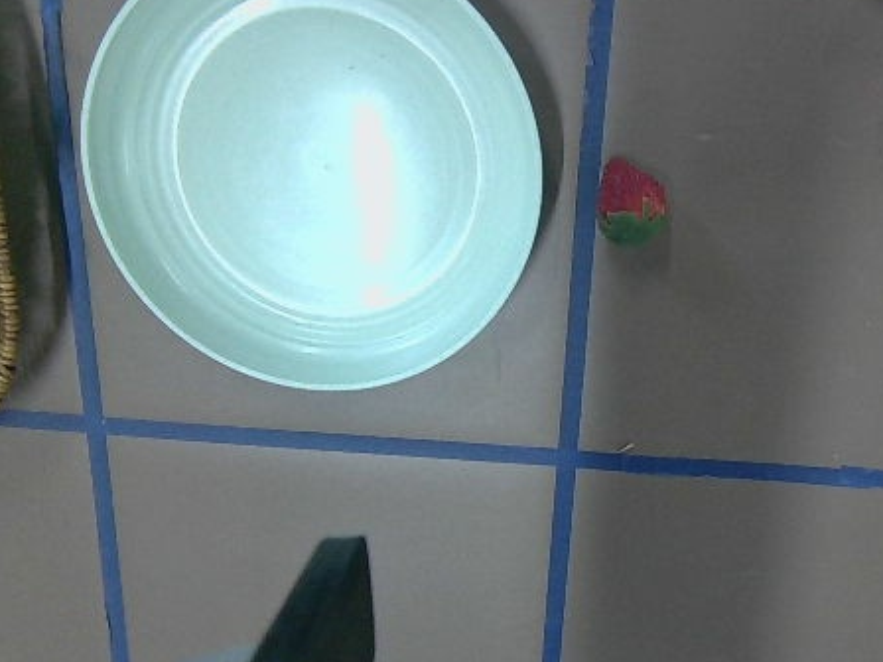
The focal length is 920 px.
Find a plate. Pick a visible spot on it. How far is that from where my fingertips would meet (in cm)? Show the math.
Where the fingertips would meet: pixel (646, 553), depth ≈ 15.9 cm
Plate: pixel (312, 154), depth ≈ 40.8 cm
Forward = object depth - fingertip depth = 40.8 - 15.9 = 24.9 cm
Right of the fingertips ≈ -13.0 cm
Down from the fingertips ≈ -11.6 cm
Distance = √(forward² + right² + down²) = √(24.9² + (-13.0)² + (-11.6)²) = 30.4 cm
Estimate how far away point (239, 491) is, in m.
0.470
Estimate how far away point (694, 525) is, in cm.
47.1
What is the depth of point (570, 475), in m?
0.463
